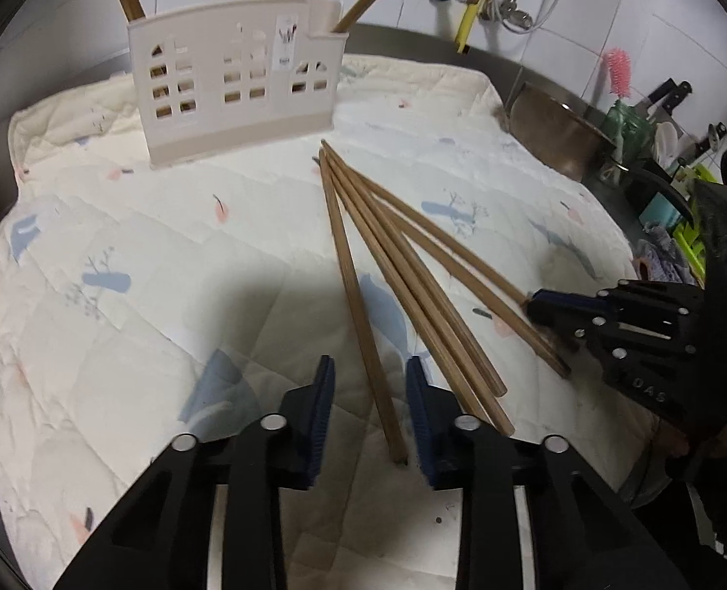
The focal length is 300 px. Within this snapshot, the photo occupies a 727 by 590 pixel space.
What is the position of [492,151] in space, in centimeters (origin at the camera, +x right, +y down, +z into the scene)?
(16.2, -18.1, 32.4)

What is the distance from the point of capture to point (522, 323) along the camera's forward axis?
0.165 metres

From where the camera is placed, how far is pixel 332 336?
5.86 inches

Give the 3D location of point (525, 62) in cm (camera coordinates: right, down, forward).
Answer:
(33.8, -48.9, 42.2)

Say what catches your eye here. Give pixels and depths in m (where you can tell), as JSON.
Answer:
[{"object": "metal pot", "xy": [558, 130], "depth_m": 0.296}, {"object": "cream utensil holder", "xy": [236, 76], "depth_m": 0.180}, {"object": "pink brush", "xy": [617, 71]}, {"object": "quilted cloth", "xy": [123, 267], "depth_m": 0.147}]

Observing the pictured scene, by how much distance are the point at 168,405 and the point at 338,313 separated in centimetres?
9.9

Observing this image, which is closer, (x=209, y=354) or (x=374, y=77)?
(x=209, y=354)

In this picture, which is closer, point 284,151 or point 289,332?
point 289,332

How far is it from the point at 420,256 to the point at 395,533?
0.515 ft

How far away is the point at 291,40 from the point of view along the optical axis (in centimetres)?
17.5

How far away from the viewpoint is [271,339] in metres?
0.143

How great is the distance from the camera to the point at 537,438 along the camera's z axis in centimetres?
12.9

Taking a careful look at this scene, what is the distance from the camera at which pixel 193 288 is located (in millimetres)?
150

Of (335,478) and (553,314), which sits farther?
(553,314)

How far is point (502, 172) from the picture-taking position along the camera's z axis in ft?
0.951

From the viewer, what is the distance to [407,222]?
202mm

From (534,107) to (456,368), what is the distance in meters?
0.389

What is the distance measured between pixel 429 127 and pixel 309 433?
1.195 ft
